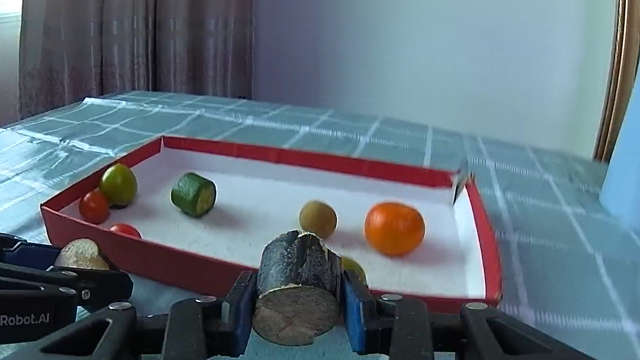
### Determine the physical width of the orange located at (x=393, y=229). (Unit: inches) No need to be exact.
2 inches.

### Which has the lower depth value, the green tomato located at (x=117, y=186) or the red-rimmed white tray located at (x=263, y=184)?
The green tomato.

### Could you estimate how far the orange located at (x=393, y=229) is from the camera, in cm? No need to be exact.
27 centimeters.

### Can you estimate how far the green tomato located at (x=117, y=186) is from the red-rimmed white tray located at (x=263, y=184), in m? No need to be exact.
0.14 meters.

